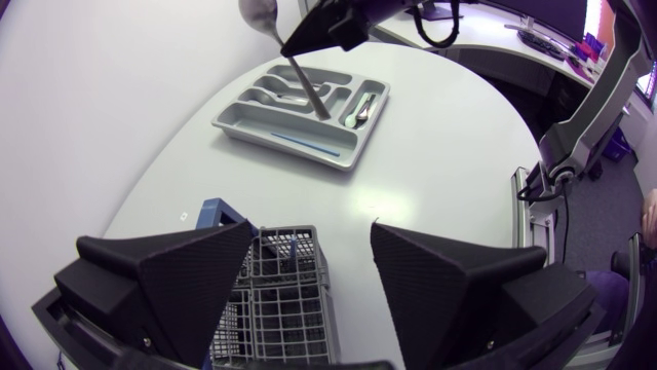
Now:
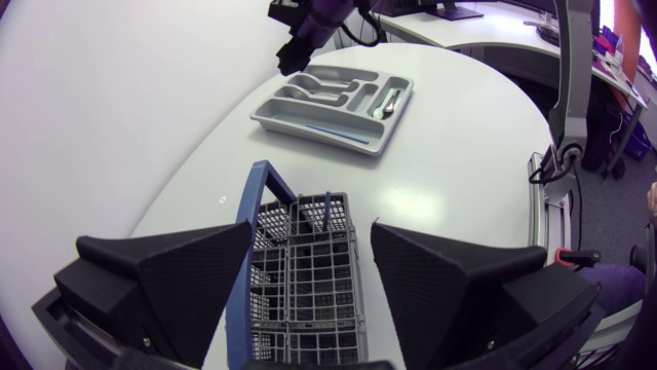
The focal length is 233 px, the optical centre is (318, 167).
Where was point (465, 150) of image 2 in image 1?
[445, 163]
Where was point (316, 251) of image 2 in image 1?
[283, 295]
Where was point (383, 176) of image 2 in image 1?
[355, 193]
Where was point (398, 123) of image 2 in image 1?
[373, 132]
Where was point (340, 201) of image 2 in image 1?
[308, 235]
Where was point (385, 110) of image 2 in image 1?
[358, 117]
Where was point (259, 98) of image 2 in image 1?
[222, 101]
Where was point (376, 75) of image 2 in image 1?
[349, 78]
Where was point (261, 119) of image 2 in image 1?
[223, 126]
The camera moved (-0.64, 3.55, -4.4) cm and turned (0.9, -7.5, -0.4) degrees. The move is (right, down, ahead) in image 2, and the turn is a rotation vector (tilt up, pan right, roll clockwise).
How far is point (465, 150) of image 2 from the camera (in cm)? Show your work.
Same point in image 1: (445, 163)
Lens distortion: too large to triangulate
Depth ≈ 41.3 cm
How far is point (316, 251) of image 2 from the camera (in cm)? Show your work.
Same point in image 1: (283, 295)
Lens distortion: too large to triangulate
Depth ≈ 25.2 cm
